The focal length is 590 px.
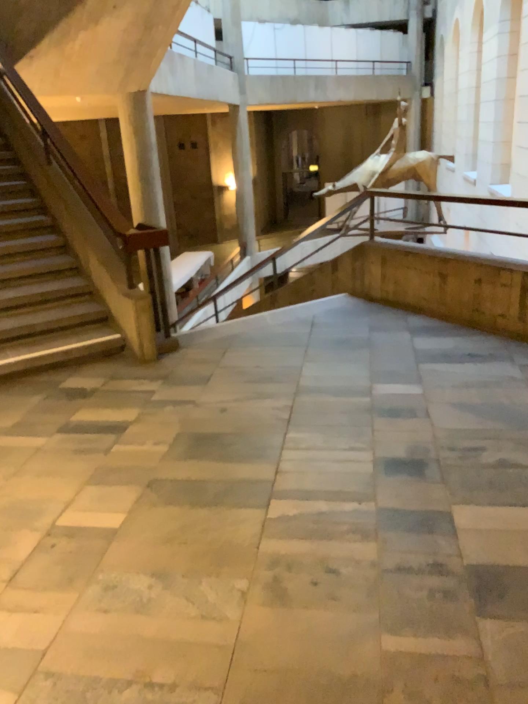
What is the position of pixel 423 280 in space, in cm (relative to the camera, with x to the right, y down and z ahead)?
(133, -53, 488)

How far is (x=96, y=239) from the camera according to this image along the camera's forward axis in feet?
15.4

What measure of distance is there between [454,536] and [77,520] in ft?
5.12

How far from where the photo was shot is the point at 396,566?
2141 millimetres

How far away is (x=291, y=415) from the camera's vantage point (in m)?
3.36

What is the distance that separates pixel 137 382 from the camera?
3.97 meters

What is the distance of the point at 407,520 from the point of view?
2.39 m

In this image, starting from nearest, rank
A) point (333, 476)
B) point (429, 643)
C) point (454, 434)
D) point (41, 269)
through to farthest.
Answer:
1. point (429, 643)
2. point (333, 476)
3. point (454, 434)
4. point (41, 269)

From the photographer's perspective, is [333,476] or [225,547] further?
[333,476]

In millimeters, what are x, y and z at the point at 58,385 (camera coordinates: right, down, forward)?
(-1382, 274, 3980)

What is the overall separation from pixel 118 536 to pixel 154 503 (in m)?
0.25

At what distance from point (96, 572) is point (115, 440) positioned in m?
1.05

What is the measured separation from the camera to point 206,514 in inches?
99.5

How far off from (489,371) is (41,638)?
9.51ft

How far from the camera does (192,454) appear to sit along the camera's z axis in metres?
3.03

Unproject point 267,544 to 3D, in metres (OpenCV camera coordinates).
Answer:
(0.02, 0.78, 2.31)

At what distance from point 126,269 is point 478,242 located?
266cm

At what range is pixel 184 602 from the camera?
2.06m

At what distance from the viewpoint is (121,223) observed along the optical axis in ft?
14.4

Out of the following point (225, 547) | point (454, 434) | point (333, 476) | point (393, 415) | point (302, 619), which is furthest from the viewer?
point (393, 415)

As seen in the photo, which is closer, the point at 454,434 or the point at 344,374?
the point at 454,434

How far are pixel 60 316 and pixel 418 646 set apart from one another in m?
3.65

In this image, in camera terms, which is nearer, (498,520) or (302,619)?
(302,619)
